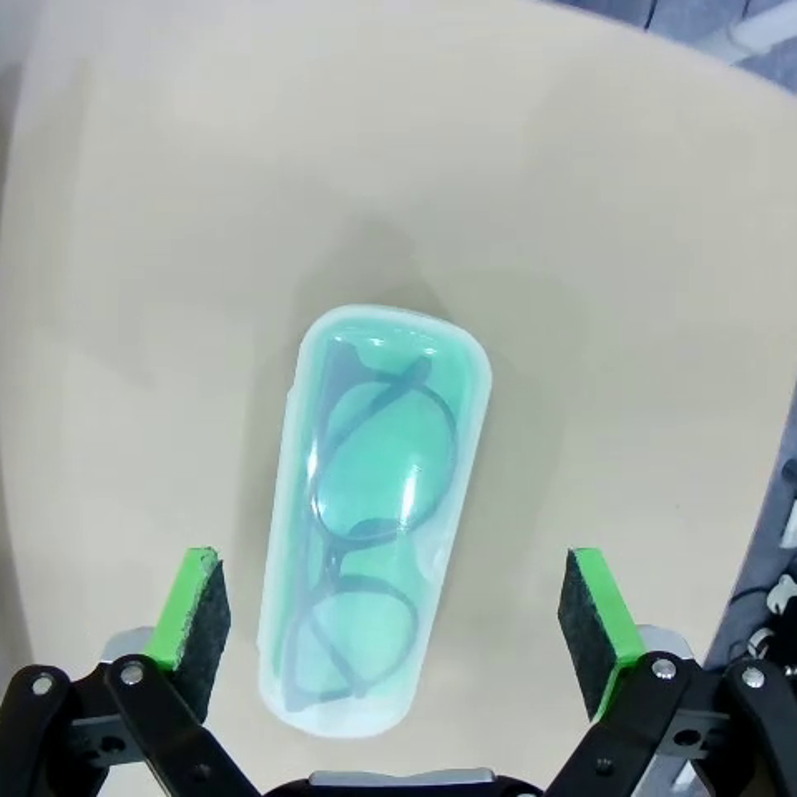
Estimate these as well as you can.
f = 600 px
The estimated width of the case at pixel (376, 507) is 0.06 meters.
